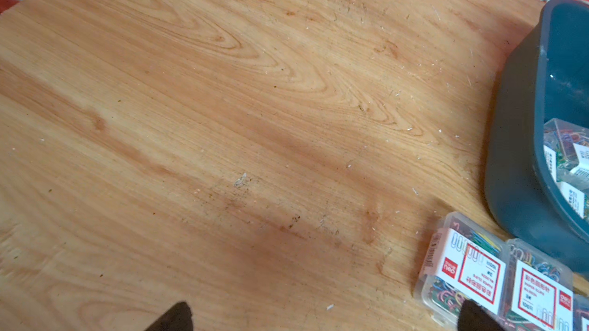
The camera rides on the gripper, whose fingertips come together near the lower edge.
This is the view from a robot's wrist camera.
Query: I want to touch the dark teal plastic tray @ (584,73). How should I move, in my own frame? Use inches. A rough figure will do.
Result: right 12 inches / up 2 inches / forward 10 inches
